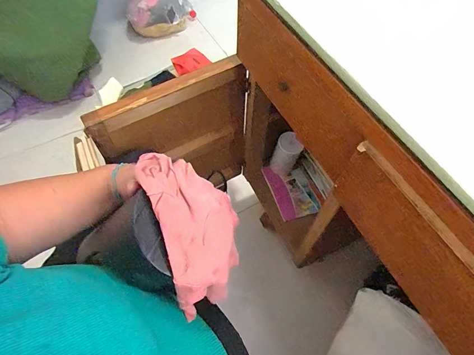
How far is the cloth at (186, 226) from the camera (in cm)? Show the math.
Edge pixels: (140, 156), (195, 317)
True span ~ 19.0 cm
Apparent span = sqrt((195 - 140)**2 + (317 - 156)**2) = 170 px
Focal length ~ 310 px
Depth = focal length * true span / apparent span = 310 * 19.0 / 170 = 34.6 cm
